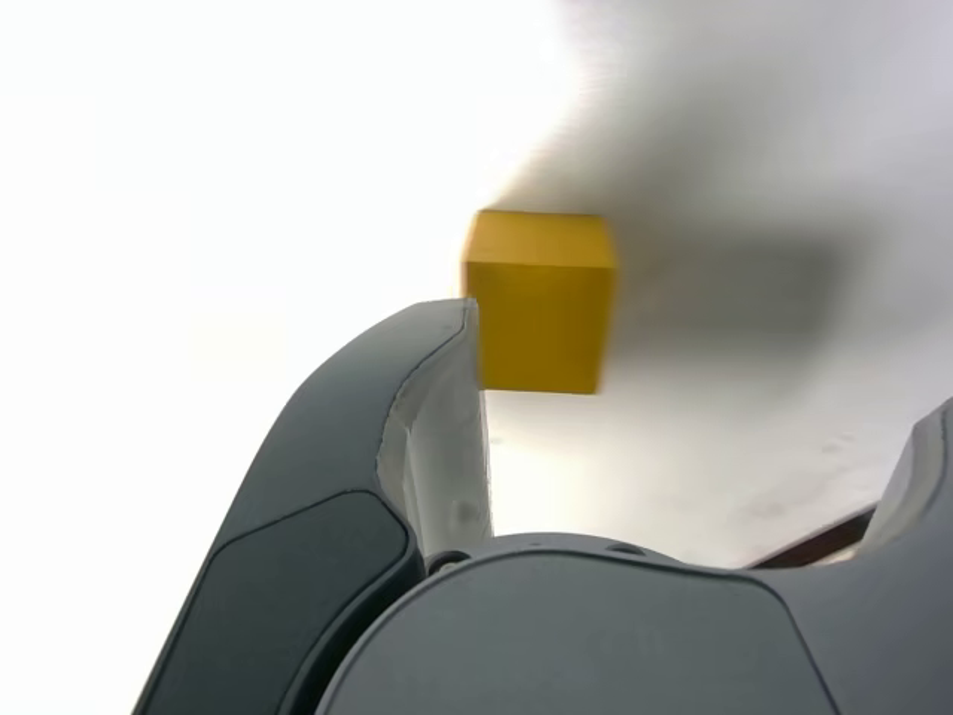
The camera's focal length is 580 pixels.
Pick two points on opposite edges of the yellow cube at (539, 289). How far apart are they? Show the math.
Physical span ≈ 5.5 cm
Opposite edges: (534, 390), (543, 213)
Span in pixels = √((543 - 534)² + (390 - 213)²) = 177 px
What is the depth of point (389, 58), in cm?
16.0
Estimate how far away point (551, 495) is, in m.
0.25
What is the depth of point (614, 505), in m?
0.25
